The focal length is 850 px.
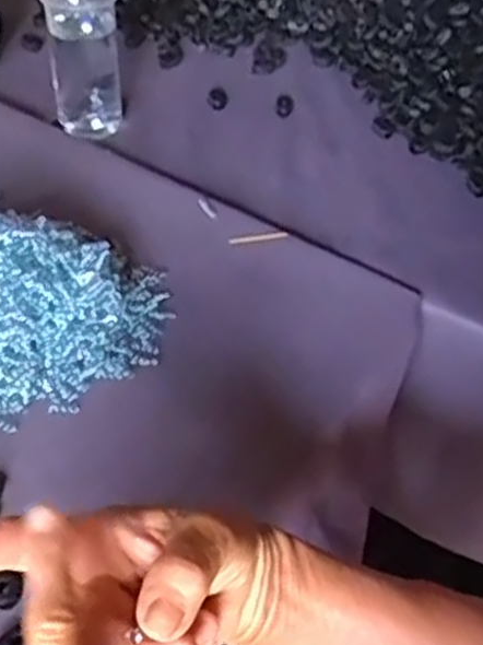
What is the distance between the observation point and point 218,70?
88.0 centimetres

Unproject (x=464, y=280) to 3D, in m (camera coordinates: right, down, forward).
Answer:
(0.175, -0.032, 0.674)

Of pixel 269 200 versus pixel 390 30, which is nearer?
pixel 269 200

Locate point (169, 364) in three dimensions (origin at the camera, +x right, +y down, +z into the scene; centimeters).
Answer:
(-4.8, 2.9, 57.1)

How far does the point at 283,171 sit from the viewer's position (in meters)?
0.769

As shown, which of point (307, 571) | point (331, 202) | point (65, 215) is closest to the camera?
point (307, 571)

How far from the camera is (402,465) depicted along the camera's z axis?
764 millimetres

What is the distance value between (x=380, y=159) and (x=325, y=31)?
0.205 m

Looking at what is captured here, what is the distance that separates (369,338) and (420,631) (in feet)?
0.836

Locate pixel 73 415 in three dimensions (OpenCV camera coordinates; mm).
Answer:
(-107, 60, 535)

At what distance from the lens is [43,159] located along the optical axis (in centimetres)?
70.4

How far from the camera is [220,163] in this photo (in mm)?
770

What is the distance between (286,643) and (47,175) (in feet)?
1.466

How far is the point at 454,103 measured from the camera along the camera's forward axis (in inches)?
32.35

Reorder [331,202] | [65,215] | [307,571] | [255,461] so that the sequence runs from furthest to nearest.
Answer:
[331,202] > [65,215] > [255,461] > [307,571]

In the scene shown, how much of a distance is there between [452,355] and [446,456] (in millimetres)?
109

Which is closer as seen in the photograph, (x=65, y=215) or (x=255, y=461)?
(x=255, y=461)

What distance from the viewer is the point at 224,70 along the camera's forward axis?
0.880 m

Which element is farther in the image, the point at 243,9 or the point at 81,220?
the point at 243,9

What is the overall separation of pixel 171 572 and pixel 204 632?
0.039m

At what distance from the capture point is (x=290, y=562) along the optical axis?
15.17 inches

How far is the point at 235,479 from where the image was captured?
0.535 m

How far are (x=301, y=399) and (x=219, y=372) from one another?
5.8cm
